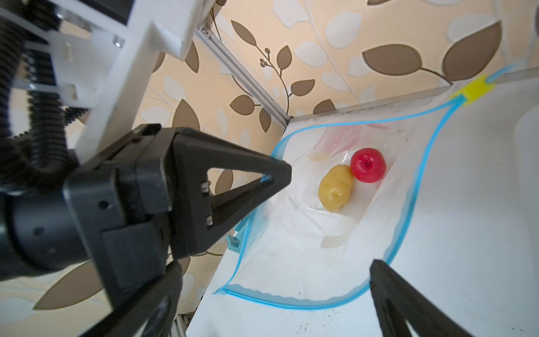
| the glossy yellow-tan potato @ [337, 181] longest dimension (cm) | 9.4 |
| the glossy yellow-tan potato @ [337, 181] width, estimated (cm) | 6.0 |
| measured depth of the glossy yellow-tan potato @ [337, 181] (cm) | 37.6 |
